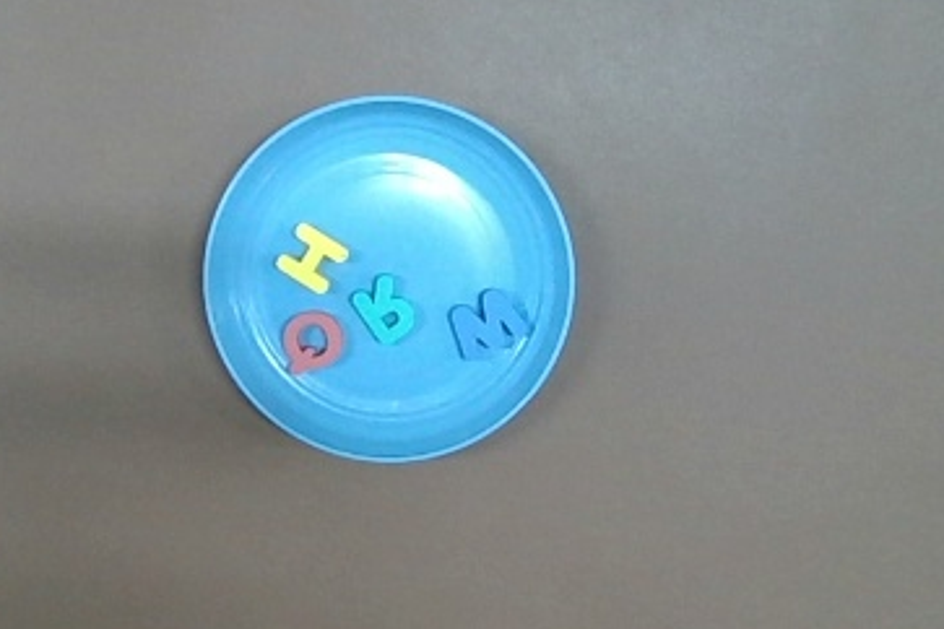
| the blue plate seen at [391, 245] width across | 20 centimetres. |
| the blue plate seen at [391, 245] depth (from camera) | 55 centimetres. |
